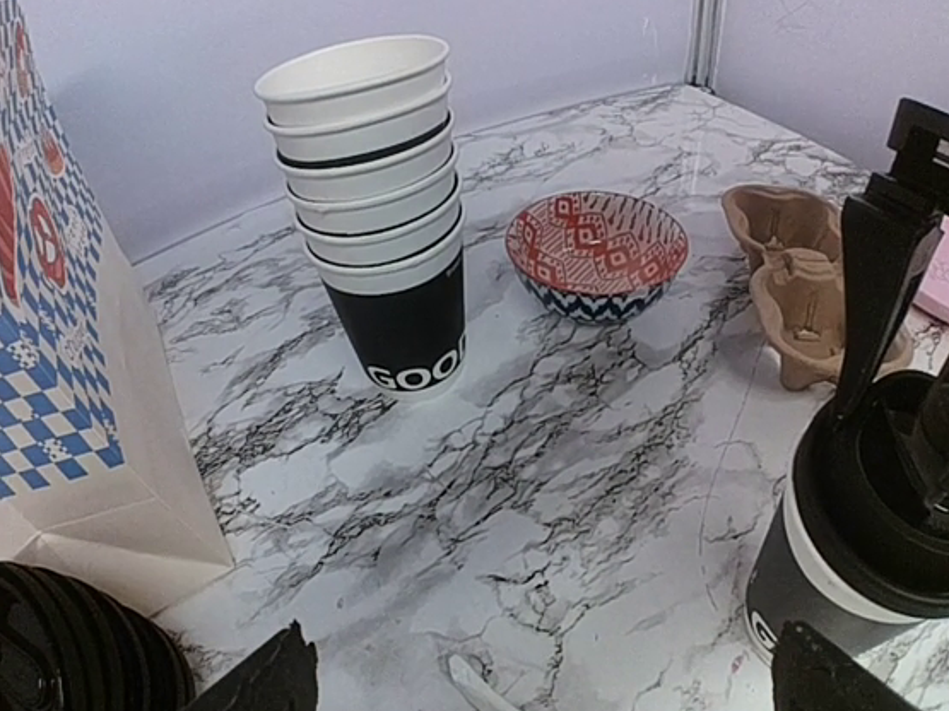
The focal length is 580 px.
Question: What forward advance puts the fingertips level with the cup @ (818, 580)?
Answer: Roughly 5.5 centimeters.

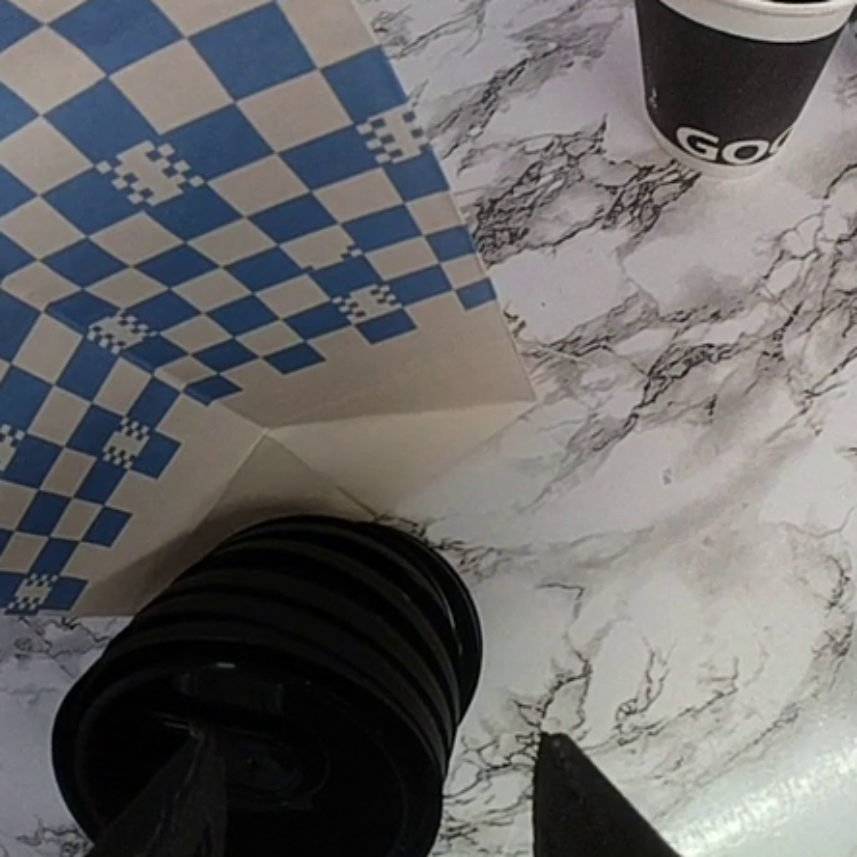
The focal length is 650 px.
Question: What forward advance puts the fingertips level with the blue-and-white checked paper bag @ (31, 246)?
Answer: Roughly 3.7 centimeters.

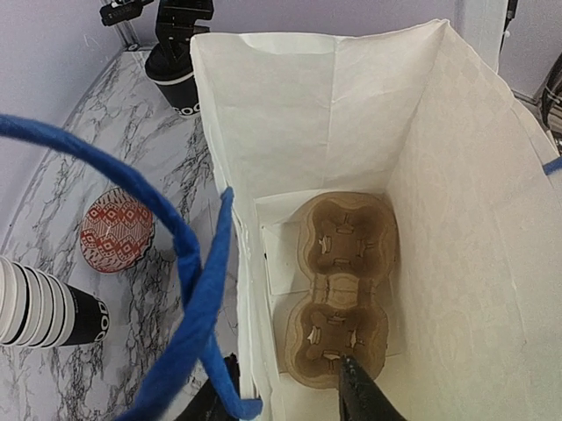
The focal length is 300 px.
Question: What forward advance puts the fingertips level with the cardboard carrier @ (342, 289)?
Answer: Roughly 15.6 centimeters.

